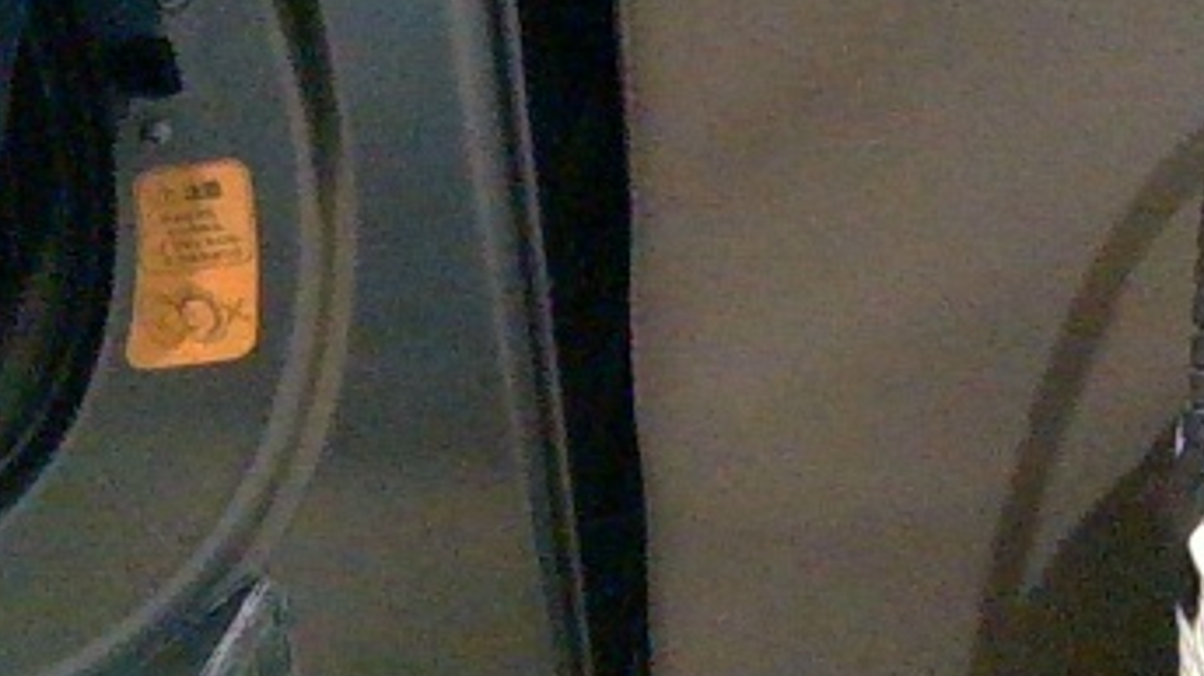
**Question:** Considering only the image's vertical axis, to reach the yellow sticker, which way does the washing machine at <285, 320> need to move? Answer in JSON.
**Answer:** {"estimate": "up"}

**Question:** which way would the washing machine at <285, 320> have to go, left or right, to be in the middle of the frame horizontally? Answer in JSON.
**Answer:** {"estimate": "right"}

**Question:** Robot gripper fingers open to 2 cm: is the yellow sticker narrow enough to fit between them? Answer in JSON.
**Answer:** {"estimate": false}

